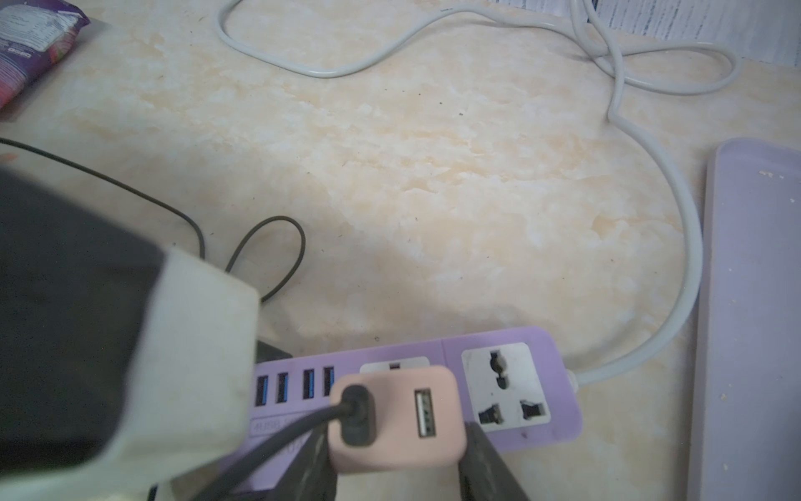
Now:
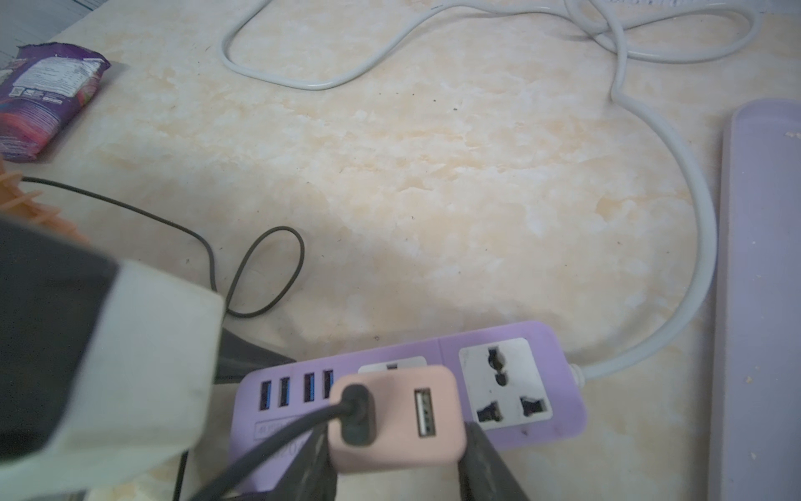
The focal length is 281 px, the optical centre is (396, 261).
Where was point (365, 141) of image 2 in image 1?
[369, 136]
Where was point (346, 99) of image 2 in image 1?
[351, 91]
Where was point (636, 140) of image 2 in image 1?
[630, 163]
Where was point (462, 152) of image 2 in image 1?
[467, 157]
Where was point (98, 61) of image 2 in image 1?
[75, 16]
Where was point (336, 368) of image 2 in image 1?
[337, 365]
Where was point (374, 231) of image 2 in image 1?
[377, 229]
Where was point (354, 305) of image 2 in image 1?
[354, 303]
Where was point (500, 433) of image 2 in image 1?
[500, 436]
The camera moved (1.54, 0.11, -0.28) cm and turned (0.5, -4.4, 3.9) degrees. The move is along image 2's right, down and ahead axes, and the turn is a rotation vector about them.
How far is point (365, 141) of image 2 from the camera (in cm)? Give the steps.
In image 1: (369, 136)
Lens distortion: small, but non-square pixels can throw off triangulation
Depth by eye ~ 23.4 cm
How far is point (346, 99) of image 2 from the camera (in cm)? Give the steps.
In image 1: (351, 91)
Lens distortion: small, but non-square pixels can throw off triangulation
Depth by eye ~ 26.1 cm
